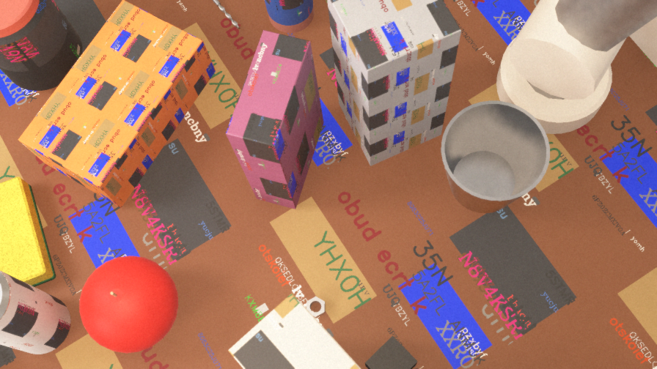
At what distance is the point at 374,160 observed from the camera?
2.436ft

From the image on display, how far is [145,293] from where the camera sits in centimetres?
65.3

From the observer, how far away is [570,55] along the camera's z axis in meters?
0.623

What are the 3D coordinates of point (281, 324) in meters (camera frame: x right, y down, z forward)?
(-0.030, 0.090, 0.506)

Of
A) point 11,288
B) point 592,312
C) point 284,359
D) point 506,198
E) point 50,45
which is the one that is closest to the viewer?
point 284,359

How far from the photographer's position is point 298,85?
0.616m

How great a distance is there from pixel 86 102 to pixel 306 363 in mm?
359

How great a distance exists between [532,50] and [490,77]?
0.127 meters

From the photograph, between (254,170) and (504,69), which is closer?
(254,170)

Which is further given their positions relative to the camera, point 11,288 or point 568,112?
point 568,112

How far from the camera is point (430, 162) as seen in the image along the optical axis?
750mm

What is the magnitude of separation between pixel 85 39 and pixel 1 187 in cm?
17.8

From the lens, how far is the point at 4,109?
796 mm

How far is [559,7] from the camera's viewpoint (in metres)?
0.631

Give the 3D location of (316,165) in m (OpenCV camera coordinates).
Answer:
(-0.012, -0.018, 0.756)

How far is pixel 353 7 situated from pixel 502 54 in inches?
9.91

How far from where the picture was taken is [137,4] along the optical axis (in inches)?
32.53
